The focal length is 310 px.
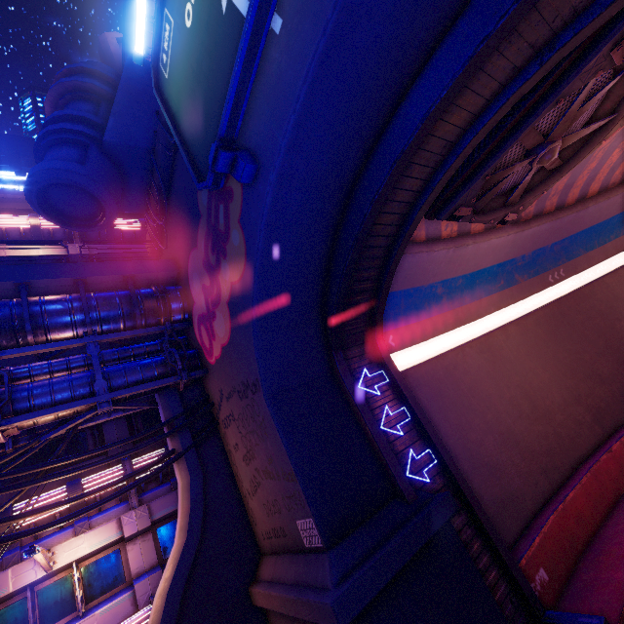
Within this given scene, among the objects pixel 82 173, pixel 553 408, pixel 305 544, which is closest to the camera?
pixel 305 544

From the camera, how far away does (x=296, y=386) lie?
30.2 ft

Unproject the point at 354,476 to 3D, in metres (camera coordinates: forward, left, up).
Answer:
(8.43, -1.15, -4.44)

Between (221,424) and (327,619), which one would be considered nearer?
(327,619)

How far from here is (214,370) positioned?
449 inches

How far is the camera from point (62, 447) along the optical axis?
10.2m

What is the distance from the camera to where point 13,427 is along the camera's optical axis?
9.03m

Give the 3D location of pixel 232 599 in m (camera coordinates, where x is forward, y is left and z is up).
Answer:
(9.38, 2.39, -8.64)

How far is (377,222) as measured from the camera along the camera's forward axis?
29.6 feet

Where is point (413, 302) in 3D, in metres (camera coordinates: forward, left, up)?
(13.21, -4.31, 0.39)

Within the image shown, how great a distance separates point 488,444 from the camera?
12.0 m

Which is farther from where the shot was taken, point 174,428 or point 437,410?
point 437,410

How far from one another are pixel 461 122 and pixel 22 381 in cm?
1496

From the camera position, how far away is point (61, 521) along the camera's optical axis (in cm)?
851

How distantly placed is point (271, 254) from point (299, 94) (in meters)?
3.53

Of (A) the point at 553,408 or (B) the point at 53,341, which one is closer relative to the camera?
(B) the point at 53,341

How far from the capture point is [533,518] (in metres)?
10.9

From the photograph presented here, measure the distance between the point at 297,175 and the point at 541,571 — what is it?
13112 millimetres

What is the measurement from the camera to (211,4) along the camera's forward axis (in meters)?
6.50

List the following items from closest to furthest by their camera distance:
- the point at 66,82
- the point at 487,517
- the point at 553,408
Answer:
the point at 487,517
the point at 66,82
the point at 553,408

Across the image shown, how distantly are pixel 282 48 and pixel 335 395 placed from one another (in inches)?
337

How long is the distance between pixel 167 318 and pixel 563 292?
21.7 m

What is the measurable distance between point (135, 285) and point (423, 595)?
13451mm
